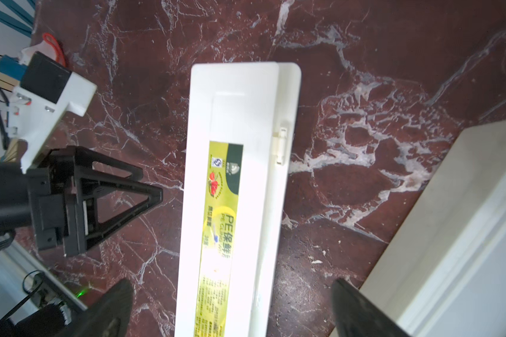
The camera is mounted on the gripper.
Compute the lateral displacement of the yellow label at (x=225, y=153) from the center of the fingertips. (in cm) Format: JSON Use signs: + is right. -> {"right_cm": -0.5}
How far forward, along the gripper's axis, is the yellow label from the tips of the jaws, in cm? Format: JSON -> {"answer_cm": 10.3}
